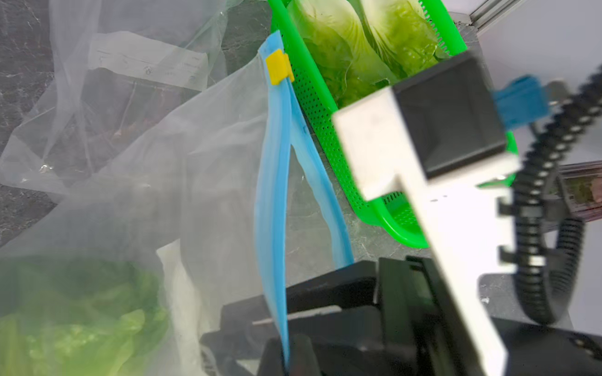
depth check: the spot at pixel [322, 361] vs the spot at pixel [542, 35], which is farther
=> the spot at pixel [542, 35]
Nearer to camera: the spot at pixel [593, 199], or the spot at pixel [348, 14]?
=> the spot at pixel [348, 14]
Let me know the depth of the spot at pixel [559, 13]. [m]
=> about 0.582 meters
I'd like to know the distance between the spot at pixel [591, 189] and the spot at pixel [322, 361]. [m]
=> about 0.505 meters
